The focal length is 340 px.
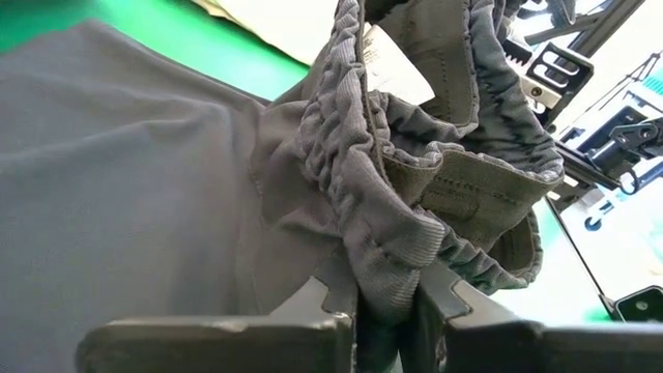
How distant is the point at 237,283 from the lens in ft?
0.630

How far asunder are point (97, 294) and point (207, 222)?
0.227 ft

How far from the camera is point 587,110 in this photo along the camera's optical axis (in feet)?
9.312

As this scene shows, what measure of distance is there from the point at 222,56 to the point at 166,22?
0.074m

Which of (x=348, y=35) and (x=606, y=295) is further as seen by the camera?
(x=606, y=295)

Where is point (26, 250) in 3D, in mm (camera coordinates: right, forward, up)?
(-146, 158, -29)

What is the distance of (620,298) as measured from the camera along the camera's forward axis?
35.0 centimetres

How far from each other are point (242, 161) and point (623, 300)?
40.2 centimetres

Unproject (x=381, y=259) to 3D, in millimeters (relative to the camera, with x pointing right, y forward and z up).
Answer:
(10, 74, -15)

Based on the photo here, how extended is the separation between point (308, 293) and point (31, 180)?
0.642ft

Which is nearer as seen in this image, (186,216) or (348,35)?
(348,35)

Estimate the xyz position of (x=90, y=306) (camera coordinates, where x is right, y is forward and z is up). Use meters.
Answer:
(-0.113, 0.153, -0.054)

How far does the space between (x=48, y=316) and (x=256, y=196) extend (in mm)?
127

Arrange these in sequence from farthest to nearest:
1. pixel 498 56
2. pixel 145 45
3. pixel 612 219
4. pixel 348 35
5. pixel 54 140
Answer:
pixel 612 219, pixel 145 45, pixel 54 140, pixel 498 56, pixel 348 35

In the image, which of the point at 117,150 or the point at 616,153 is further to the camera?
the point at 616,153

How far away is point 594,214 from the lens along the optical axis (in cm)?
289.4

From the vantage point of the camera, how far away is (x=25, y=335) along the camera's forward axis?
0.449 ft

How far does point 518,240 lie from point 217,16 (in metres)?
0.467

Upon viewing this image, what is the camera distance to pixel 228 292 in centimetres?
18.7

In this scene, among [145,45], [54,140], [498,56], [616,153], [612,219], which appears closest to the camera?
[498,56]

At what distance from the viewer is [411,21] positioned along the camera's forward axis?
0.162 meters

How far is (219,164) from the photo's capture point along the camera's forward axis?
0.245 m

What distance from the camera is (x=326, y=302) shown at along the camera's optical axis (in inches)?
2.44
